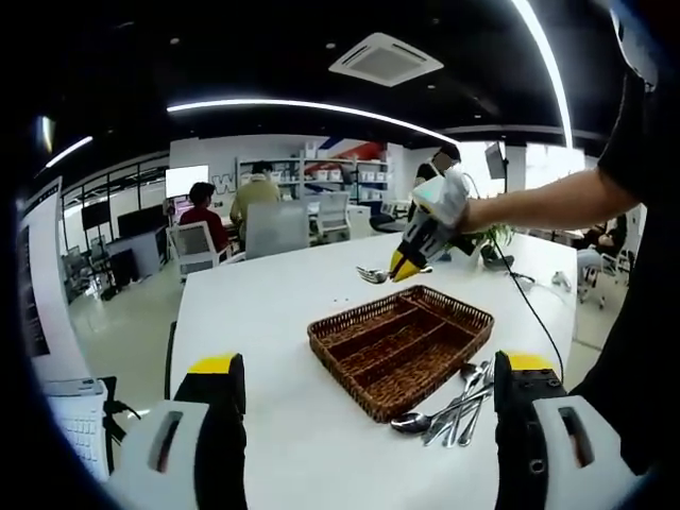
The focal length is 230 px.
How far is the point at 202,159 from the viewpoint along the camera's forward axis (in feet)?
11.323

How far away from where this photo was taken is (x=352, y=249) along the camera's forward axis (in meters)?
1.164

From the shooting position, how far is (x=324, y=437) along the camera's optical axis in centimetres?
24.1

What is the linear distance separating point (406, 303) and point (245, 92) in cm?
387.5

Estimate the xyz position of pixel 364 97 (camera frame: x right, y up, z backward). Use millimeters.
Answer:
(69, 2886, -3196)

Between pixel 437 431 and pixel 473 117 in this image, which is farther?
pixel 473 117

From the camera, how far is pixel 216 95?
221.1 centimetres

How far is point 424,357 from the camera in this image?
0.402 m

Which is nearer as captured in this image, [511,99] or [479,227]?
[479,227]

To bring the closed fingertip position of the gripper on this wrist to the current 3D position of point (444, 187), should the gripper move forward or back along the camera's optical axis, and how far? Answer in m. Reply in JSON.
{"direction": "forward", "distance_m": 0.167}

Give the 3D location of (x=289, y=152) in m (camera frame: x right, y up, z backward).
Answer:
(-1.652, 2.474, -4.536)

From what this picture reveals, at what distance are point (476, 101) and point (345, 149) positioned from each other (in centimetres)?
341.6

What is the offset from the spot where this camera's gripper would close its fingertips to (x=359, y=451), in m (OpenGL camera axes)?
(0.001, -0.211, -0.097)

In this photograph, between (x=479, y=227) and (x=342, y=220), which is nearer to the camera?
(x=479, y=227)

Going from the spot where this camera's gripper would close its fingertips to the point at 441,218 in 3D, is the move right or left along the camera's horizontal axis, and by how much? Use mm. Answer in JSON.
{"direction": "right", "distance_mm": 121}

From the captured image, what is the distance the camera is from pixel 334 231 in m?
3.098

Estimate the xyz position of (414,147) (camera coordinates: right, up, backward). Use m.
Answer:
(1.613, 3.365, -5.935)

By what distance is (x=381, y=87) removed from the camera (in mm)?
2808

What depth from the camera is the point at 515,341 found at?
16.25 inches

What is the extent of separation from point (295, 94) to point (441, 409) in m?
4.151

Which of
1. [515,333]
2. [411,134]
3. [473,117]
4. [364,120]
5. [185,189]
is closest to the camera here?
[515,333]

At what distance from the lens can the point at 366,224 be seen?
333.5 centimetres

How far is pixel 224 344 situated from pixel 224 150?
4.901 m

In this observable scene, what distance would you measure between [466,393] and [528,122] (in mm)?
5171

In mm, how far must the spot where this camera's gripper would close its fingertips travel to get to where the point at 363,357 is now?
320

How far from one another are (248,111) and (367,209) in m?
3.225

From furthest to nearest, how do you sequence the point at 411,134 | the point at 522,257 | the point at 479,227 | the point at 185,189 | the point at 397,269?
the point at 411,134, the point at 185,189, the point at 522,257, the point at 397,269, the point at 479,227
